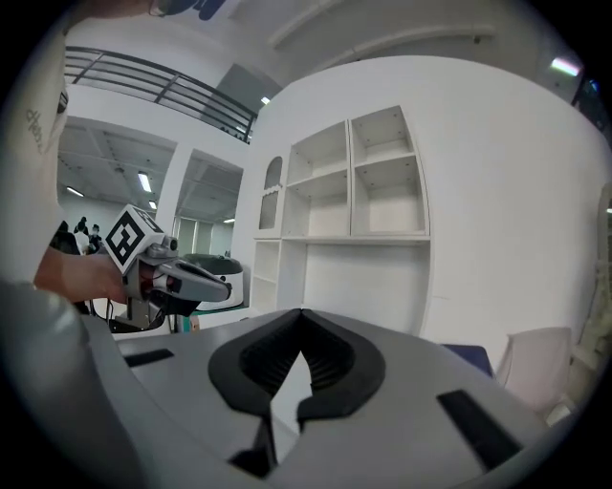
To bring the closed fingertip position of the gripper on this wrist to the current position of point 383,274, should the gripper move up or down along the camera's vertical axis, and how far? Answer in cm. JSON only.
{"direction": "down", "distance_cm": 12.1}

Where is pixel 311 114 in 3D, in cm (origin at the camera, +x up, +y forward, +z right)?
(124.7, 115.7, 7.4)

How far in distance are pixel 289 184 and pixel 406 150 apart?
711 mm

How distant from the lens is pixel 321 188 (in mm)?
829

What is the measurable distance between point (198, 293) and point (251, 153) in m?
2.322

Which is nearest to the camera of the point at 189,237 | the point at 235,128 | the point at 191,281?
the point at 191,281

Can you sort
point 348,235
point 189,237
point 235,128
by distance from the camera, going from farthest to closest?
point 189,237
point 235,128
point 348,235

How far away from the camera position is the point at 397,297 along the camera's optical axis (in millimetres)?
604

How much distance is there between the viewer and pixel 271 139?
157.5 centimetres

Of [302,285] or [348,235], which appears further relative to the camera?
[302,285]

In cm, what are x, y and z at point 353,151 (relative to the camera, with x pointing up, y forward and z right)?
(41.2, 58.8, 22.9)

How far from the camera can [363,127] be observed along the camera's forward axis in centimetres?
63.2

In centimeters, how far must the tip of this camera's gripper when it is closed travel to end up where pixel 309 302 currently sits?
90.0

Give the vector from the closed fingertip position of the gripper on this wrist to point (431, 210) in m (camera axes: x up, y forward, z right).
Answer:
(0.151, 0.272, 0.428)

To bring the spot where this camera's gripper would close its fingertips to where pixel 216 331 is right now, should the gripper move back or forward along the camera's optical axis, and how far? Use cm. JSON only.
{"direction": "back", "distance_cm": 4.4}

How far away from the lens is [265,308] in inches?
37.59

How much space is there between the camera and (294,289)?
2.944 feet

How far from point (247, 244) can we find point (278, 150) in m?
1.096

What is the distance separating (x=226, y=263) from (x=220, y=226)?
18.573 ft

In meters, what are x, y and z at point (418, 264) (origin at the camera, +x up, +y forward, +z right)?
(-0.112, 0.565, 0.533)

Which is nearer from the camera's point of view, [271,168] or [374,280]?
[374,280]

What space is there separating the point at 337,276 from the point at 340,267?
0.058 meters

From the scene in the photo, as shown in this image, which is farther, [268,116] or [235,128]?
[235,128]

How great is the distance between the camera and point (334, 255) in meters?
0.861

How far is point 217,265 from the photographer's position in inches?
42.58

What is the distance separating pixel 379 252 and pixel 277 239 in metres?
0.566

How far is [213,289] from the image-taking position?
0.573 feet
